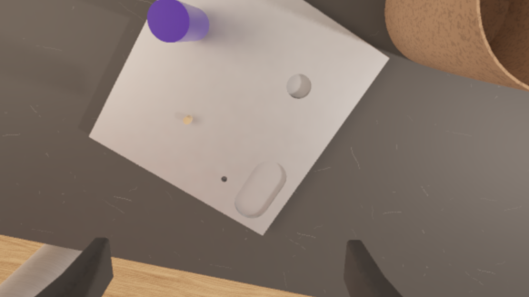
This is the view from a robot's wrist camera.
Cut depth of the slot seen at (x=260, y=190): 0.4 cm
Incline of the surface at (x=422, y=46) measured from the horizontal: 89 deg
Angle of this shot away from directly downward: 18 deg
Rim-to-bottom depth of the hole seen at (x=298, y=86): 0.8 cm
